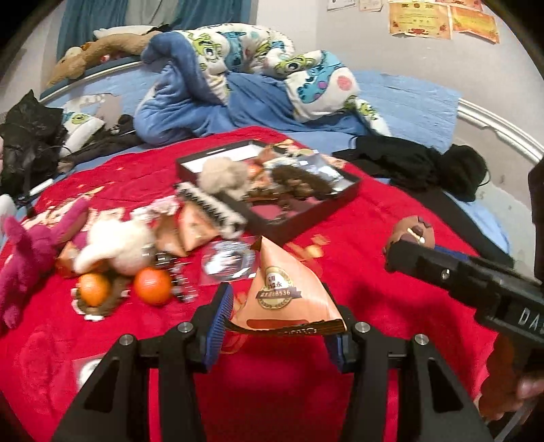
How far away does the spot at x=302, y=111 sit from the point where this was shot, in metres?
about 0.809 metres
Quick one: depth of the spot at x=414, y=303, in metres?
about 0.176 metres
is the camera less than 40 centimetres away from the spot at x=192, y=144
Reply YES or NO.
NO
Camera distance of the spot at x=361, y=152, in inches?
about 20.6 inches
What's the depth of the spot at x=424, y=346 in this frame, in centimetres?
about 5.6 centimetres
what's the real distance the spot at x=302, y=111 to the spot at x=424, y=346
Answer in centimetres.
about 95.6 centimetres
